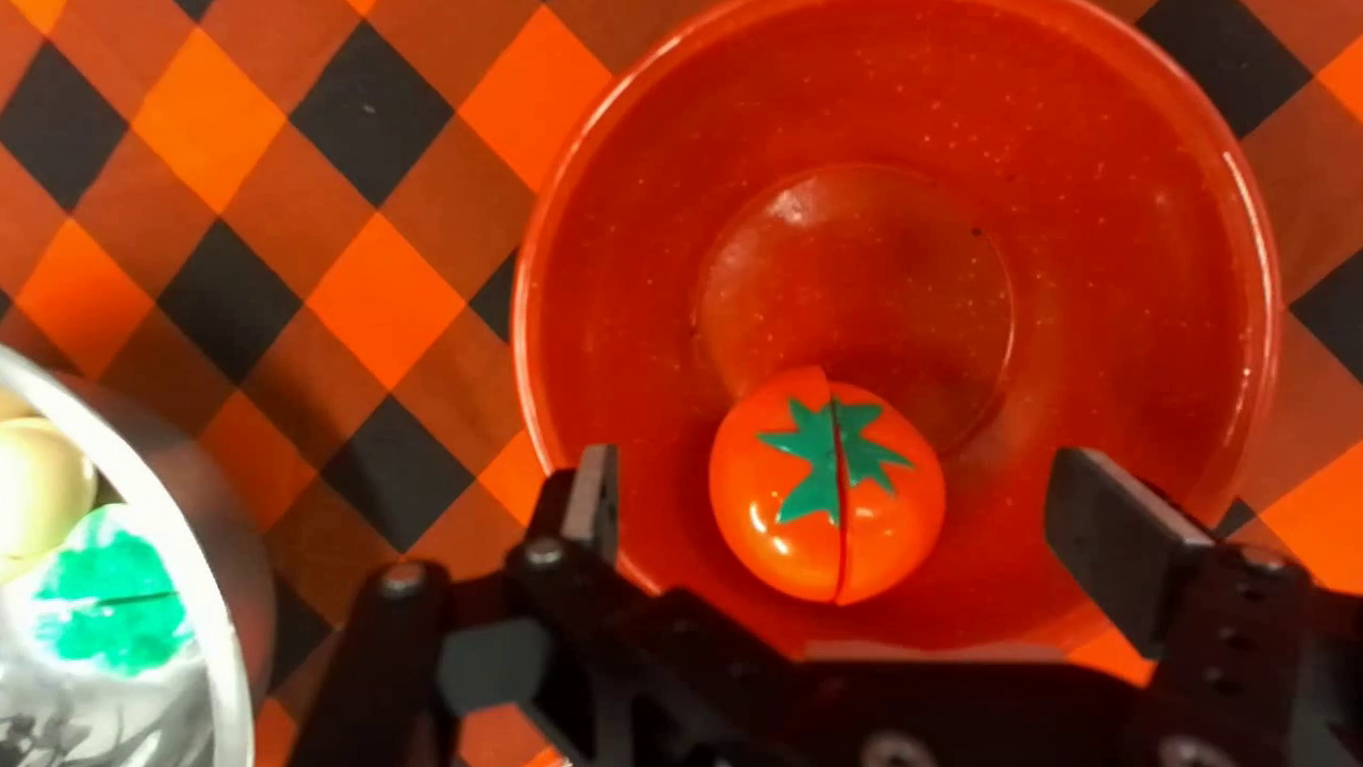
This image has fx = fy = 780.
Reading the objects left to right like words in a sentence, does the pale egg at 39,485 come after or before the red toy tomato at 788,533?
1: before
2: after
1
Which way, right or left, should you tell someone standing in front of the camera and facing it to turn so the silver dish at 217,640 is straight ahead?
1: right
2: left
1
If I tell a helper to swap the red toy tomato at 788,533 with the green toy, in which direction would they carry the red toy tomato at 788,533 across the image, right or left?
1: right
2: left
2
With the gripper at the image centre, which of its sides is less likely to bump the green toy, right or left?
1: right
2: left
1
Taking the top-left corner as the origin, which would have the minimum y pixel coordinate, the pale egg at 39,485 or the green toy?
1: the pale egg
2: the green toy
1
